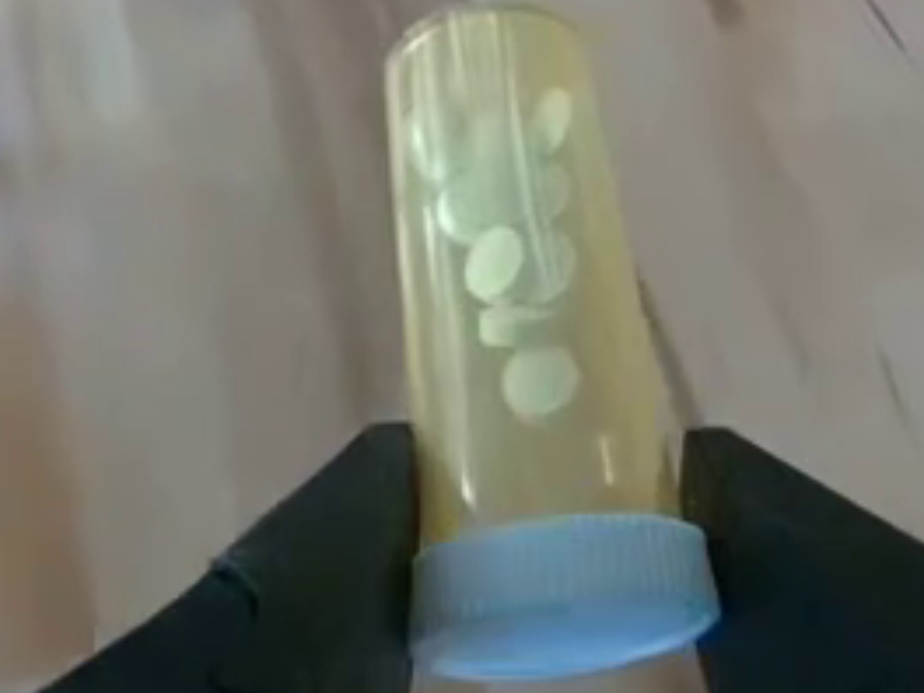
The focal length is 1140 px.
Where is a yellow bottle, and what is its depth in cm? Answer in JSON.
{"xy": [565, 586], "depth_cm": 8.5}
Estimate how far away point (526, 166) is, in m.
0.12
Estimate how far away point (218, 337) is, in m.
0.26
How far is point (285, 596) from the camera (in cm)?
7.0
